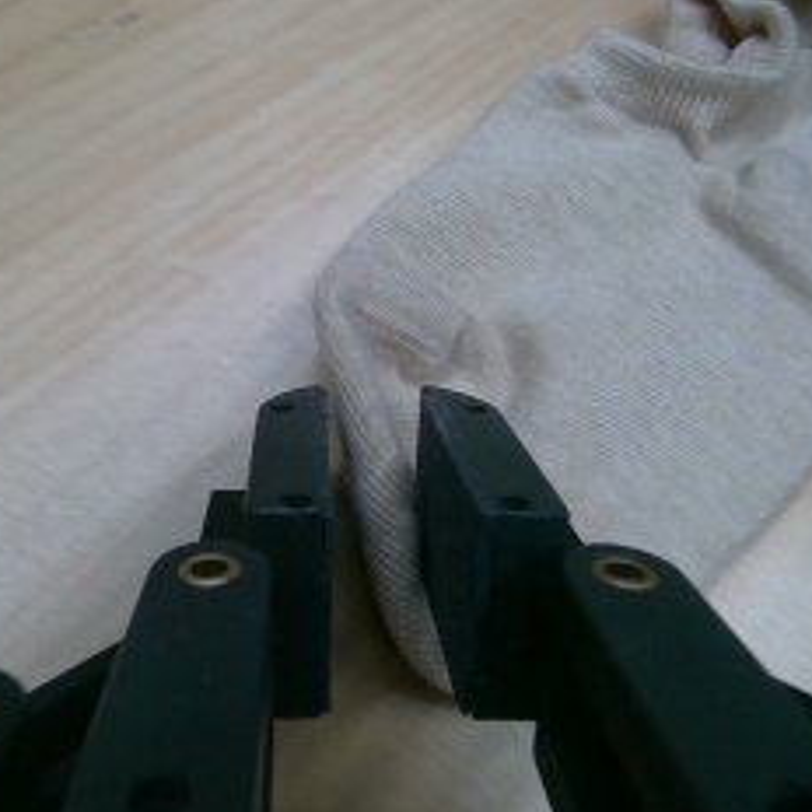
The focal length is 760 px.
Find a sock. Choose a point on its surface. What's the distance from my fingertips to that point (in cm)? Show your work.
Where the fingertips would meet: at (362, 460), depth ≈ 11.4 cm
Sock: at (666, 264), depth ≈ 12.7 cm
Forward = object depth − fingertip depth = 12.7 − 11.4 = 1.3 cm
Right of the fingertips ≈ 5.2 cm
Down from the fingertips ≈ -3.2 cm
Straight-line distance = √(forward² + right² + down²) = √(1.3² + 5.2² + (-3.2)²) = 6.2 cm
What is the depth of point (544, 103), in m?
0.148
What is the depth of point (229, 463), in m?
0.117
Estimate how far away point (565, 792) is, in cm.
7.0
